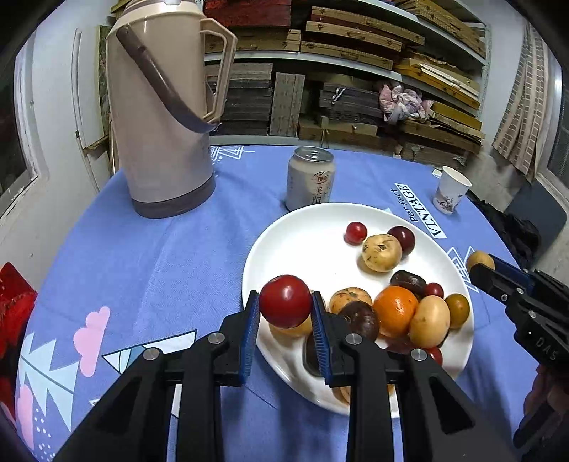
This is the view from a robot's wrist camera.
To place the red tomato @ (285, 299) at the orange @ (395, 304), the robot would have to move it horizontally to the right in the image.
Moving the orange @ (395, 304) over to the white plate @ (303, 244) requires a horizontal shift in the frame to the left.
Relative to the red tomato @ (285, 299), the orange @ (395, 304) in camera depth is farther.
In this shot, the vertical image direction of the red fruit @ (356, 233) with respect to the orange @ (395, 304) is up.
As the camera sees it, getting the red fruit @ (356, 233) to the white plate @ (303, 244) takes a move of 7 cm left, 1 cm down and 0 cm back.
